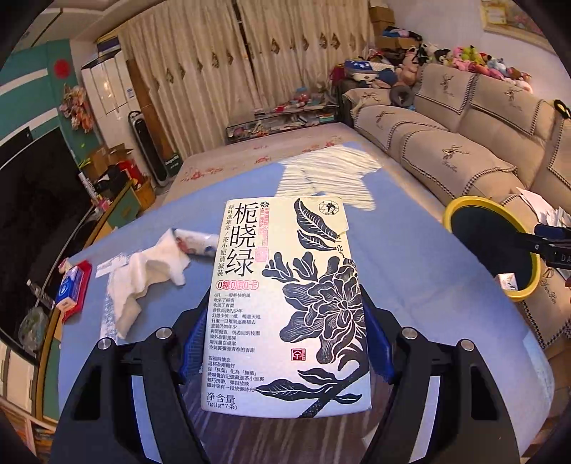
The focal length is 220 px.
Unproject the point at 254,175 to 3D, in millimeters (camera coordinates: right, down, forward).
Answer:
(-48, -99, 351)

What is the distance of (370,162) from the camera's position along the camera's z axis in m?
0.348

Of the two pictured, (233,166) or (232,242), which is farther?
(233,166)

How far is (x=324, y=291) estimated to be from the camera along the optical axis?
0.306 feet

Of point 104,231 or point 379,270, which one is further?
point 104,231

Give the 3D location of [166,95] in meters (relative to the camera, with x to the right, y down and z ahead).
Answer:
(-1.381, -1.651, 1.941)

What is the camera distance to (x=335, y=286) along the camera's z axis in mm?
94

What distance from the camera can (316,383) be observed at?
7.0 cm

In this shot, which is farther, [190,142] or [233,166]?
[190,142]

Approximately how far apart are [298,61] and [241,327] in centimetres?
286.0

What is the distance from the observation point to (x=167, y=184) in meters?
2.117

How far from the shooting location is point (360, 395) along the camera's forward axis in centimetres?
6.4

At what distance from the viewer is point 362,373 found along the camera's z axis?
0.070 m

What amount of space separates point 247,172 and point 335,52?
2649mm

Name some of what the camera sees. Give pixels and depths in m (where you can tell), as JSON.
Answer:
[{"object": "wrapper", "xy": [200, 239], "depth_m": 0.248}, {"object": "TV", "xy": [32, 213]}, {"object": "crumpled white tissue", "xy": [142, 278], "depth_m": 0.211}, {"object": "red-and-blue packet", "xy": [72, 289]}, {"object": "white tea box", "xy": [285, 303], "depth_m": 0.091}, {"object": "blue tablecloth", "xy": [410, 292], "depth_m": 0.183}]

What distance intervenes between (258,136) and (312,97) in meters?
0.807

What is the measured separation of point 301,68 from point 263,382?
113.46 inches

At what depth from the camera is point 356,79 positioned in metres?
1.682
